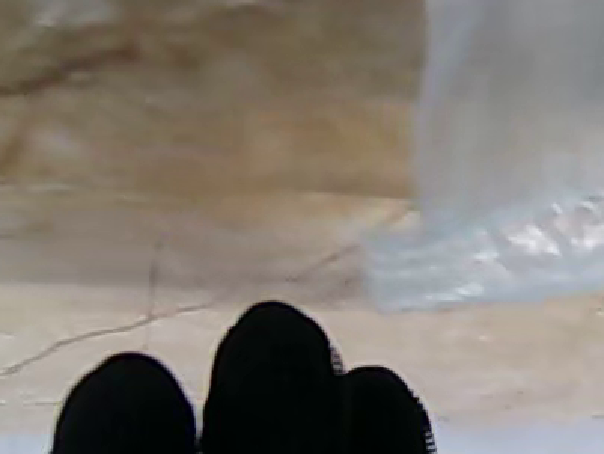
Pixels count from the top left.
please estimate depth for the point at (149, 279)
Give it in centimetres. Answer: 20.0 cm
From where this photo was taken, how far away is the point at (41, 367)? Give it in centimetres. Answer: 27.3 cm
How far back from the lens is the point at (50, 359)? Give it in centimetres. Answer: 26.5 cm
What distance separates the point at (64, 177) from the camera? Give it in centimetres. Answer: 15.5 cm
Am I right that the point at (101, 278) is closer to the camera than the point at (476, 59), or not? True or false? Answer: false
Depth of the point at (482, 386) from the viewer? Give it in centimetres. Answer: 30.2 cm
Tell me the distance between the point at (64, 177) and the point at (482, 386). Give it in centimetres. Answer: 19.6 cm
